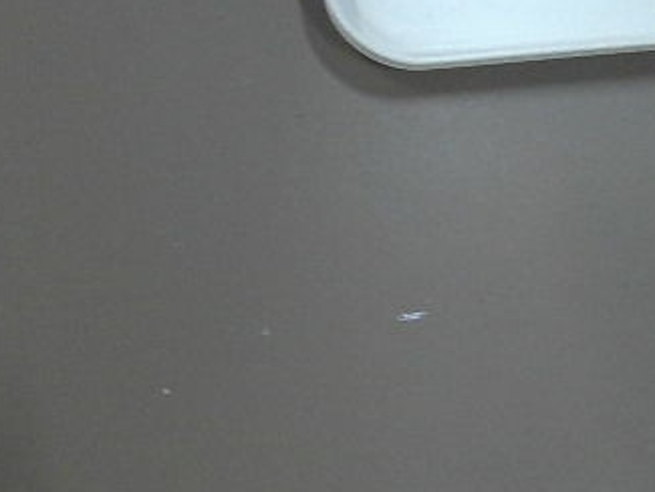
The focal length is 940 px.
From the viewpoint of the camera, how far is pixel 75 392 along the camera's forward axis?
1.025 feet

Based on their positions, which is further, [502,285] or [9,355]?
[502,285]

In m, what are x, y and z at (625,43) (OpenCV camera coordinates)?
(0.125, -0.085, 0.385)

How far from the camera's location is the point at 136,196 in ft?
1.102

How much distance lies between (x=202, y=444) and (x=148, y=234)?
0.245 feet

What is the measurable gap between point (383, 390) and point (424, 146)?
9.7cm

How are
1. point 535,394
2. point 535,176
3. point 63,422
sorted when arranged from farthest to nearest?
point 535,176 → point 535,394 → point 63,422

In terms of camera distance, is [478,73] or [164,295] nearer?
[164,295]

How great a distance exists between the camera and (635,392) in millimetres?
347

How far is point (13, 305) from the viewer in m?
0.318

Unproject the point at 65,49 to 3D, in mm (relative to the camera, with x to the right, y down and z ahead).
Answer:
(-92, -70, 348)

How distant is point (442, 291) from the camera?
346 mm

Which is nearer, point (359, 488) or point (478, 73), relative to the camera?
point (359, 488)

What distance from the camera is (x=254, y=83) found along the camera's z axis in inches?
14.06

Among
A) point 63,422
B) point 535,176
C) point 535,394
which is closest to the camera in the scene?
point 63,422

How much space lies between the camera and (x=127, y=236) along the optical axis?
331 mm

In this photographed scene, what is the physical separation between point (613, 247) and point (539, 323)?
47 mm

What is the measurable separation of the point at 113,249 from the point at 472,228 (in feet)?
0.429

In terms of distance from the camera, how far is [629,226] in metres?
0.368

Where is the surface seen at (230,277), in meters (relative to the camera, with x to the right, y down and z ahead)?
(-0.034, 0.011, 0.333)

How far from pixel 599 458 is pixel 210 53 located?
0.684ft

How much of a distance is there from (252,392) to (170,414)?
28mm

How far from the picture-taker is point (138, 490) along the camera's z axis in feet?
1.005
